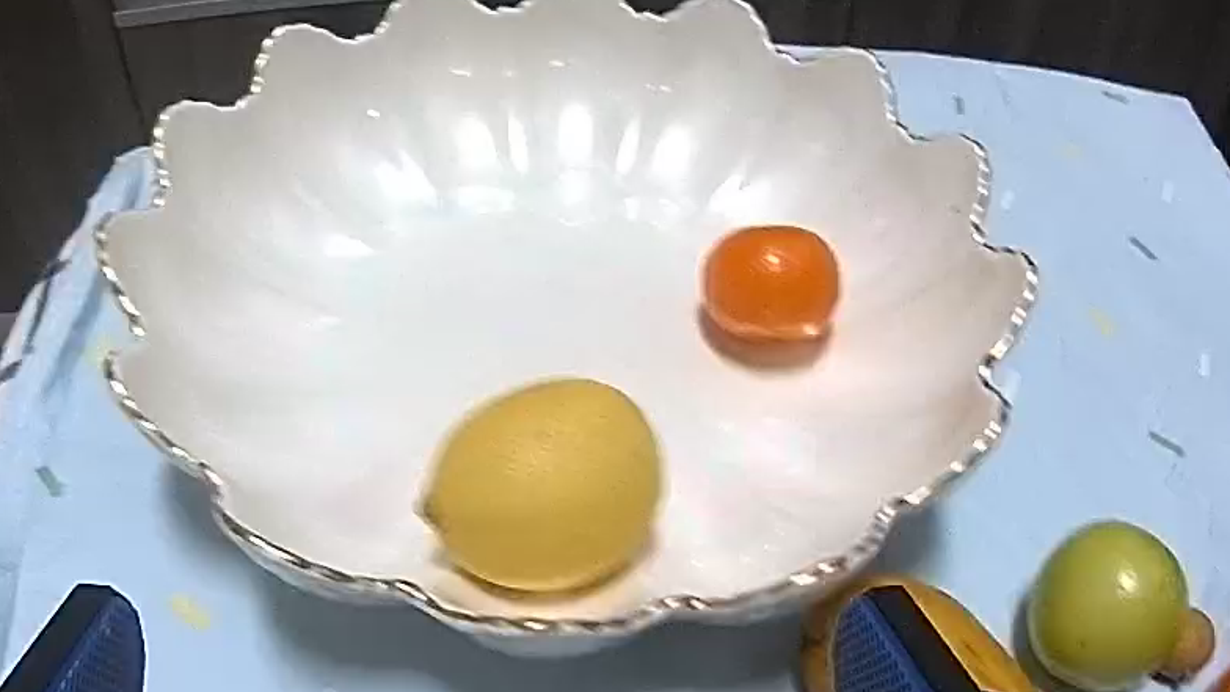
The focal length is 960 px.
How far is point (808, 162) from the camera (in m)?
0.35
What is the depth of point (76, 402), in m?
0.31
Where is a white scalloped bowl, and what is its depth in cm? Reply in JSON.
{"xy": [341, 272], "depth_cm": 34.7}
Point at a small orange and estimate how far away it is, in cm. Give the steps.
Location: (771, 284)
Opposite edges: (700, 287), (840, 287)
Size in pixels = 840 - 700 = 140 px
Actual size: about 4.6 cm
Depth = focal length * actual size / size in pixels = 960 * 4.6 / 140 = 31.5 cm
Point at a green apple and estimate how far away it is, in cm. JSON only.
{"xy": [1109, 603], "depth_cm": 20.9}
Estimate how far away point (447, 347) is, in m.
0.33
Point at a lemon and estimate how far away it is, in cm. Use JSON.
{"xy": [545, 484], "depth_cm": 22.8}
